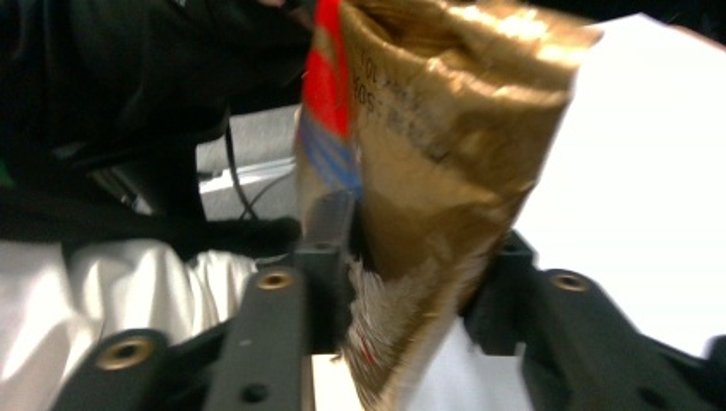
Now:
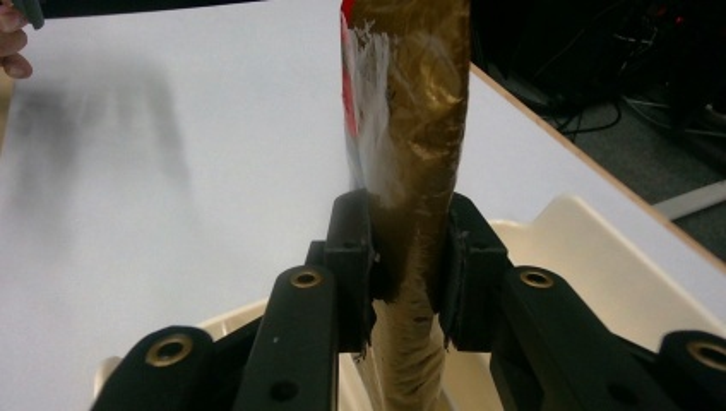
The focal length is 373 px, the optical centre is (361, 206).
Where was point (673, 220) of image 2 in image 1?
out of view
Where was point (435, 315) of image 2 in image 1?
on the gripper
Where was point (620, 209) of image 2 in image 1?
out of view
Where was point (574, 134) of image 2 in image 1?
out of view
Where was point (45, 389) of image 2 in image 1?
out of view
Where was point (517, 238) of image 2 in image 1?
out of view
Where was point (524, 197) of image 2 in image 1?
out of view
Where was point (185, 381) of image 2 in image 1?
on the gripper
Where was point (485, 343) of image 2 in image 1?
on the gripper
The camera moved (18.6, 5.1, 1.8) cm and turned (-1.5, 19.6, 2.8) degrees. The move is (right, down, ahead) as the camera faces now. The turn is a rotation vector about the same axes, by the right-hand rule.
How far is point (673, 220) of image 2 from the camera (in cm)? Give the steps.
In image 1: out of view, so can't triangulate
Estimated depth ≈ 120.2 cm
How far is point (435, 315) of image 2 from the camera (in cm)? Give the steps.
In image 1: it moves with the camera, so can't triangulate
Estimated depth ≈ 8.9 cm
